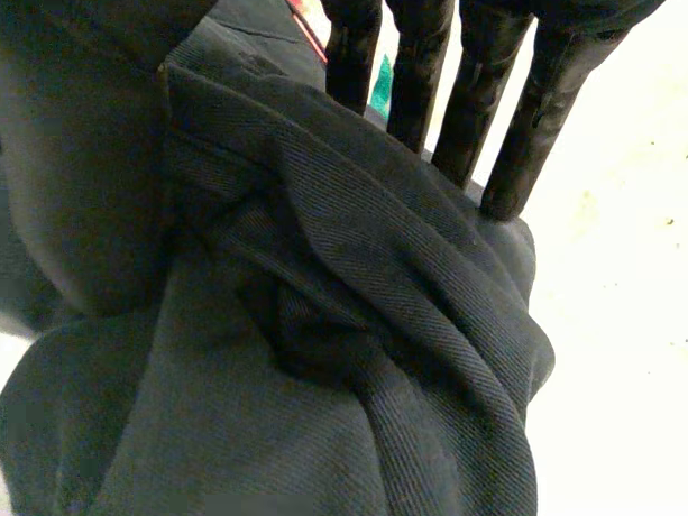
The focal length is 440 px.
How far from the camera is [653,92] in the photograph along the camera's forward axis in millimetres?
504

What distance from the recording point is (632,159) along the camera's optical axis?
1.679 feet

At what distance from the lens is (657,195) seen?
0.493 metres

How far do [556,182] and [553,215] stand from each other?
0.044m

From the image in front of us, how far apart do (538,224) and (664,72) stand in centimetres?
21.7

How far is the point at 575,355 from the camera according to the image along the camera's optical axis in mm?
521

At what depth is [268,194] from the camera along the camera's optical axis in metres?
0.091

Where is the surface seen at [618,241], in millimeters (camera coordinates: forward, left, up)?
(513, -322, 19)

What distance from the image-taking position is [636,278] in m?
0.498

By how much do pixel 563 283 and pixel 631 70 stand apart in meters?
0.266

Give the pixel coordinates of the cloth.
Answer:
(382, 385)

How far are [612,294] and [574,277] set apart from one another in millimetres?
45

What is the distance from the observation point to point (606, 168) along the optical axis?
52.8 cm

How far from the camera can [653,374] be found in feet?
1.570

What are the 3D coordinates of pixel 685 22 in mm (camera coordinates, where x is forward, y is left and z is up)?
(492, -383, 264)
